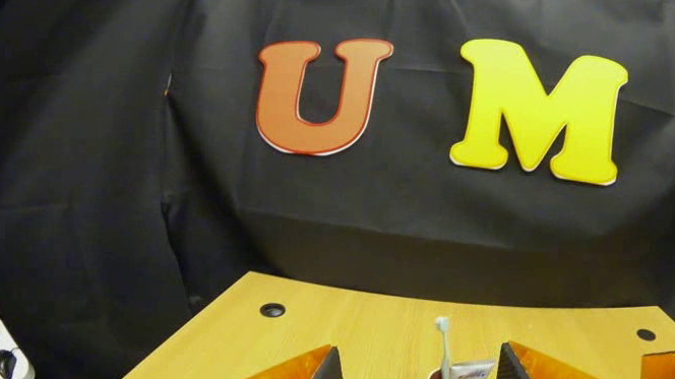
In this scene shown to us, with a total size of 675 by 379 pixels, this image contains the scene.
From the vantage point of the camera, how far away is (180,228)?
0.744m

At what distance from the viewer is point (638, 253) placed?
0.443 meters

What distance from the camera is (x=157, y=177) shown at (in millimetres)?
693

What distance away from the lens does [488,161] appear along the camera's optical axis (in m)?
0.557

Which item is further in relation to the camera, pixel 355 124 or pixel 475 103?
pixel 355 124

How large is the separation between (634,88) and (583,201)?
304 mm

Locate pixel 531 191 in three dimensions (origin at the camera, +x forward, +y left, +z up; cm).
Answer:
(53.1, -36.5, 0.1)

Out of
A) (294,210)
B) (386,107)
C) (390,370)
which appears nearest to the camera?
(390,370)

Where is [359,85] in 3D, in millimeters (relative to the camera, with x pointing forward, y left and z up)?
(627, -34, 239)

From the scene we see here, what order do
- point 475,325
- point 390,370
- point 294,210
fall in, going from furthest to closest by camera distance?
point 294,210 → point 475,325 → point 390,370

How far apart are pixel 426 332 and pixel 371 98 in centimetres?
52.1

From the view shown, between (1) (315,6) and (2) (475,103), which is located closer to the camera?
(2) (475,103)

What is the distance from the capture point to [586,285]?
1.638 ft

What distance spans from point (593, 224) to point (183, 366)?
0.796 meters

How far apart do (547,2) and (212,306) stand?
38.47 inches

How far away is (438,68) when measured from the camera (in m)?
0.570

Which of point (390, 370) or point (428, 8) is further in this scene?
point (428, 8)

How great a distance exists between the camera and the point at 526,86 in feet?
1.659

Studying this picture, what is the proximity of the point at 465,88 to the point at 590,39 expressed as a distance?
307mm

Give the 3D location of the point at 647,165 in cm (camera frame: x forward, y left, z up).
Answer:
(41.3, -59.5, 7.5)

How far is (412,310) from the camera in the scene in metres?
0.584

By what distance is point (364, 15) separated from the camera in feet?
2.006

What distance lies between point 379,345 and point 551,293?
388 millimetres
